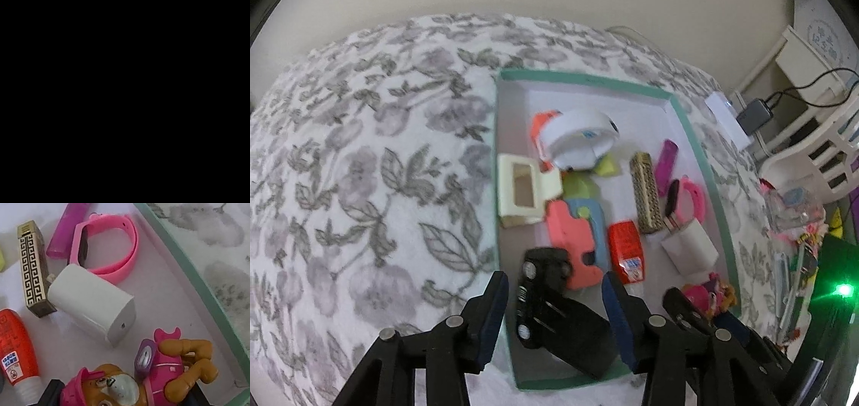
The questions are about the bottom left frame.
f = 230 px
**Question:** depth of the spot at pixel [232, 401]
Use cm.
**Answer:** The distance between the lens and the spot at pixel [232, 401] is 11.7 centimeters.

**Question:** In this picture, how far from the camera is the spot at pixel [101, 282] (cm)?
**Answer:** Looking through the camera, the spot at pixel [101, 282] is about 12.1 centimeters away.

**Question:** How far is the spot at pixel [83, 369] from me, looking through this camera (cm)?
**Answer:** The z-distance from the camera to the spot at pixel [83, 369] is 10.0 centimeters.

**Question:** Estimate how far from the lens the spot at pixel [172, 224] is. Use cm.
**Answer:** In camera coordinates, the spot at pixel [172, 224] has a depth of 18.8 centimeters.

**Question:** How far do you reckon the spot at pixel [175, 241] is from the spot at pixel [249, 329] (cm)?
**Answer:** The actual distance between the spot at pixel [175, 241] and the spot at pixel [249, 329] is close to 8.0 centimeters.

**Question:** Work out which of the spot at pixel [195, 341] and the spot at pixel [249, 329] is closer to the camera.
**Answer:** Comparing the spot at pixel [195, 341] and the spot at pixel [249, 329], the smaller distance from the camera belongs to the spot at pixel [195, 341].

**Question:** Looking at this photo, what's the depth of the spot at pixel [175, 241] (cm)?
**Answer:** The spot at pixel [175, 241] has a depth from the camera of 14.3 centimeters.

